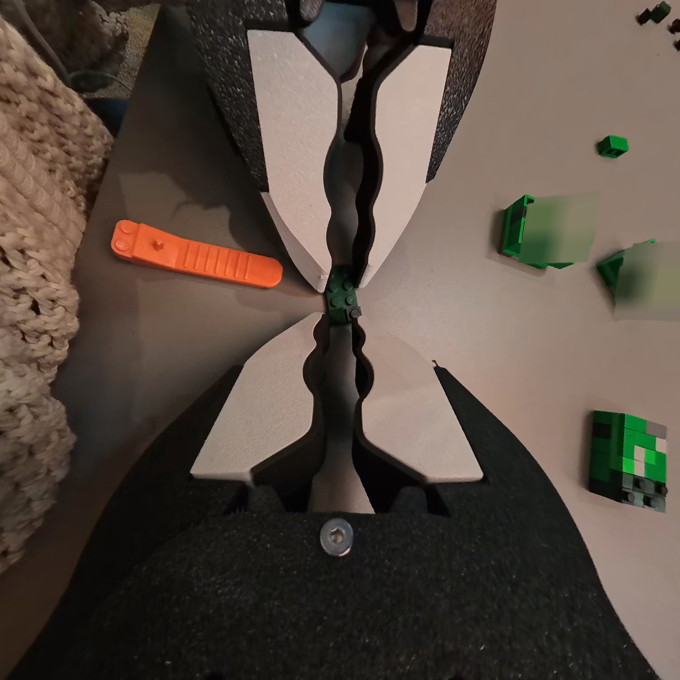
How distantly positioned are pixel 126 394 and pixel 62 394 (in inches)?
0.93

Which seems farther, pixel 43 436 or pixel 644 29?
pixel 644 29

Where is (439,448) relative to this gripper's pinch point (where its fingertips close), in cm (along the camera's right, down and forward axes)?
(2.4, 3.6, -7.5)

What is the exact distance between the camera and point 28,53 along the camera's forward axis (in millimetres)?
80

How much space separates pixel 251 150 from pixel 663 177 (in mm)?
315

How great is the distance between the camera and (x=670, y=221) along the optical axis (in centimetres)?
21.7

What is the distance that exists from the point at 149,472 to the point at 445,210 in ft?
0.619

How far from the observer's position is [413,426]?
0.074m

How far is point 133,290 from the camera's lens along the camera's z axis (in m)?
0.131

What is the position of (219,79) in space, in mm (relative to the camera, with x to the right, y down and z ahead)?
(-35, -74, 82)

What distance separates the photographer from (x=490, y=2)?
8.9 centimetres

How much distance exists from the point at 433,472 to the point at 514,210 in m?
0.178

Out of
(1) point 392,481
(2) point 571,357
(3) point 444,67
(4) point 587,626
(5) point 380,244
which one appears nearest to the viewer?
(4) point 587,626

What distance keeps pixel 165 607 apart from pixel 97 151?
16.9 centimetres

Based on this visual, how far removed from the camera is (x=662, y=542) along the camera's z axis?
0.575ft

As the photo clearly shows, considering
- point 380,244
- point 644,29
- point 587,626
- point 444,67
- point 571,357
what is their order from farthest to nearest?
point 644,29, point 571,357, point 380,244, point 444,67, point 587,626

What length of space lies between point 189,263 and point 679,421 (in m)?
0.317

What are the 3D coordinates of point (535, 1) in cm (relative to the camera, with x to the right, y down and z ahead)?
(14.9, -25.8, 21.7)

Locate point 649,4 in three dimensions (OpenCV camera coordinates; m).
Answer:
(0.268, -0.291, 0.248)

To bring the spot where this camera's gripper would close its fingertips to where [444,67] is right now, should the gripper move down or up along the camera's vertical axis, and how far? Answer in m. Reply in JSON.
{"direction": "up", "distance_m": 0.082}

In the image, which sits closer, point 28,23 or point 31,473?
point 31,473

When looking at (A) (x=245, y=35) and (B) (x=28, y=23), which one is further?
(B) (x=28, y=23)

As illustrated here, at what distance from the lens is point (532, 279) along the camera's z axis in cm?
18.2

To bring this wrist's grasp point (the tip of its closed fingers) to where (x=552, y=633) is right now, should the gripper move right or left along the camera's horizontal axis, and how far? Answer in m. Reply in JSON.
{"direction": "right", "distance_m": 0.029}

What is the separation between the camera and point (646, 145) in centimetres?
22.3

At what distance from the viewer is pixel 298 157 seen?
0.325 ft

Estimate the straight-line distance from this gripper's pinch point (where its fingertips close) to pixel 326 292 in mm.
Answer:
18
